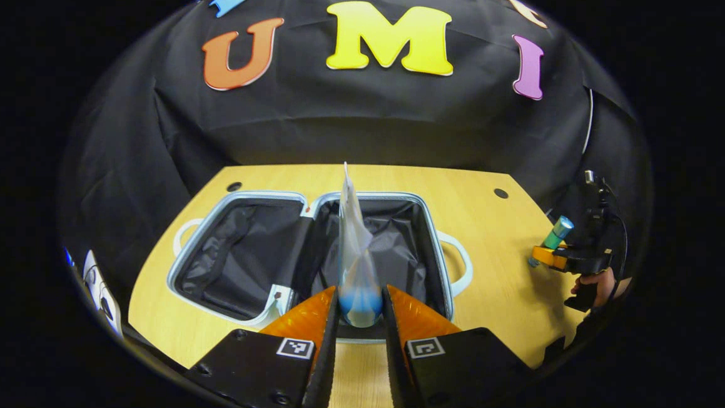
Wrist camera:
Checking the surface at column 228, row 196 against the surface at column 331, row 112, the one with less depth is the surface at column 228, row 196.
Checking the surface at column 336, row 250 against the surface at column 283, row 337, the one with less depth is the surface at column 283, row 337.
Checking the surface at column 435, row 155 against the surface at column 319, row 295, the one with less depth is the surface at column 319, row 295.
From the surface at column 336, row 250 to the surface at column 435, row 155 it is 46.0 centimetres.
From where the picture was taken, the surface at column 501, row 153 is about 55.0 centimetres away.
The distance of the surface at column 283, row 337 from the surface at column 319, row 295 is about 5.8 centimetres.
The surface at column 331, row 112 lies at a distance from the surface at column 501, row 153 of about 58.6 centimetres.
